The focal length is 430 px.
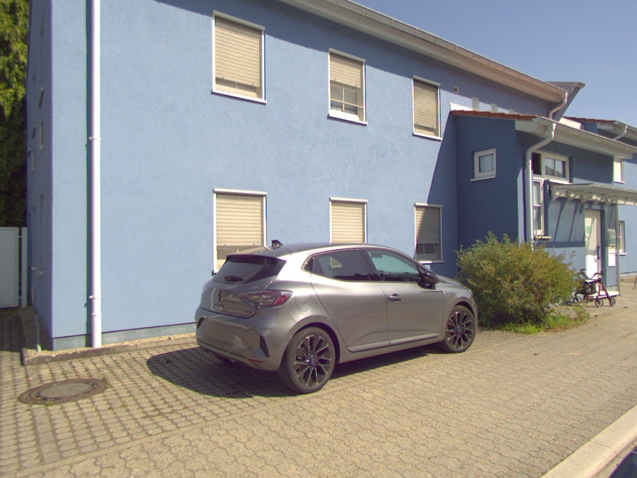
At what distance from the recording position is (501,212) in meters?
9.69

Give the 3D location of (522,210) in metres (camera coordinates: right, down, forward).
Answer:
(4.31, -0.58, 9.38)

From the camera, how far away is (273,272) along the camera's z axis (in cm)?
425

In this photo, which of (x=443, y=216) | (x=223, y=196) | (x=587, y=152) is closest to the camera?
(x=223, y=196)

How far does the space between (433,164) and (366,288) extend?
6.14 meters

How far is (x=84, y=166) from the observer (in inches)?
223

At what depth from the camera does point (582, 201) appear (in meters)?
11.1

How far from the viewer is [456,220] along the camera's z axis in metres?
10.5

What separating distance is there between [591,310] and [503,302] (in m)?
3.20

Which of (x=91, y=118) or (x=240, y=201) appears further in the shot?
(x=240, y=201)

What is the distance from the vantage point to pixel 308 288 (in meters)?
4.26

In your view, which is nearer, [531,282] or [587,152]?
[531,282]

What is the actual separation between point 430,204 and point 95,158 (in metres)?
6.98

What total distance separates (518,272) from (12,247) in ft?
34.9

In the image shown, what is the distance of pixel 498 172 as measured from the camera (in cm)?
978

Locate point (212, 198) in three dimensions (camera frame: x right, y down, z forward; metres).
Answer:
(-1.67, -0.61, 6.75)

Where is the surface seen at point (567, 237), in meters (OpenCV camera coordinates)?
(5.87, -0.04, 10.51)

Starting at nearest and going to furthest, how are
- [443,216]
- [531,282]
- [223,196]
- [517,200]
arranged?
[223,196] → [531,282] → [517,200] → [443,216]

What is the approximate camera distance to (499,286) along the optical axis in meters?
7.78

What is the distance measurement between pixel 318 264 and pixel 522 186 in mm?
6632

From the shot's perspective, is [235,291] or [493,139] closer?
[235,291]

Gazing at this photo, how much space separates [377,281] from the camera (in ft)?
16.2

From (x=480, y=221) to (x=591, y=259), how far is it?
3849mm
